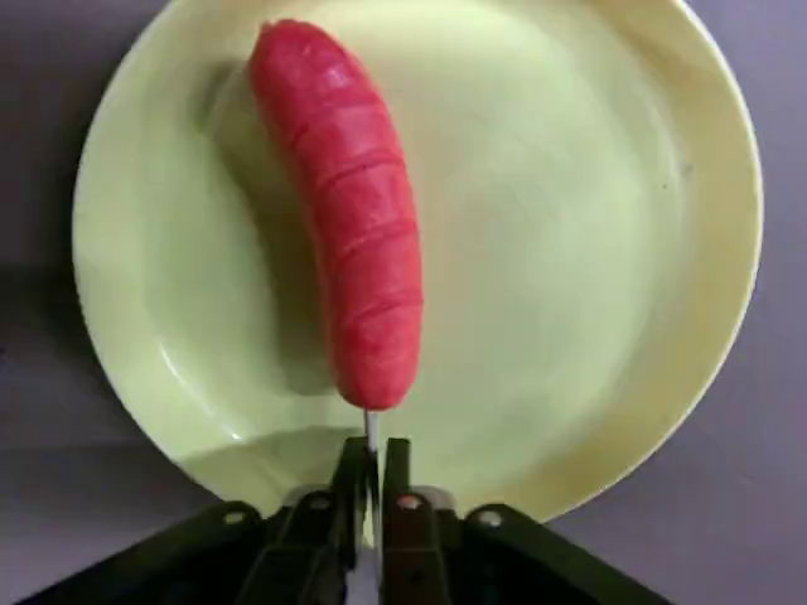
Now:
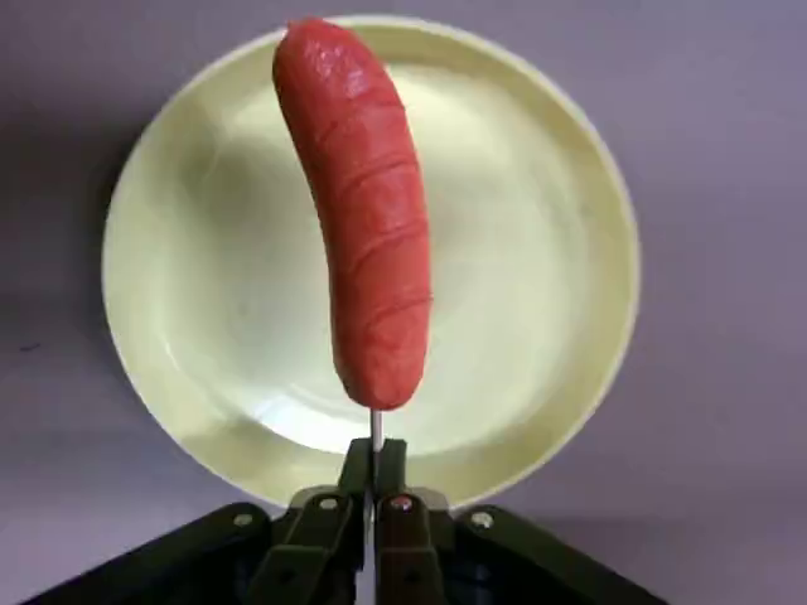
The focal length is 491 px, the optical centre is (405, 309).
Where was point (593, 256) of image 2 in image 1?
[694, 226]
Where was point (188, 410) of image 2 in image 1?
[192, 428]
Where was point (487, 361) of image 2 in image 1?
[556, 357]
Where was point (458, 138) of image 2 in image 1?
[532, 73]
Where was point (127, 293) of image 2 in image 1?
[109, 285]
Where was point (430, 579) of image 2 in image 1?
on the gripper
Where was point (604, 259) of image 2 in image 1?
[709, 229]
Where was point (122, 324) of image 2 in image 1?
[104, 326]
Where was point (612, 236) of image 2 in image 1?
[722, 199]
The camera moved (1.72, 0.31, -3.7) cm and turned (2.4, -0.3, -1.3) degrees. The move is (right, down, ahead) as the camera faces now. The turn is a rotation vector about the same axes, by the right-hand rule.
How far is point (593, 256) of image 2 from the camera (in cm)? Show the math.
Match in image 1: (694, 226)
Lens distortion: small
Without the rotation = (694, 226) rotated by (-2.4, 0.3, 1.3) degrees = (697, 253)
Shift in x = 697 - 593 = 104 px
Pixels from centre = 697 - 405 = 292 px
Depth = (focal length · move right - pixels from centre · move ahead) / shift = (491 · 1.72 - 292 · (-3.7)) / 104 = (844.52 - (-1080.4)) / 104 = 1924.92 / 104 = 18.5 cm
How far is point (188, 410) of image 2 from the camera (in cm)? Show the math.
Match in image 1: (192, 428)
Lens distortion: small
Without the rotation = (192, 428) rotated by (-2.4, 0.3, 1.3) degrees = (190, 445)
Shift in y = 445 - 410 = 35 px
Pixels from centre = 445 - 309 = 136 px
Depth = (focal length · move down - pixels from centre · move ahead) / shift = (491 · 0.31 - 136 · (-3.7)) / 35 = (152.21 - (-503.2)) / 35 = 655.41 / 35 = 18.7 cm
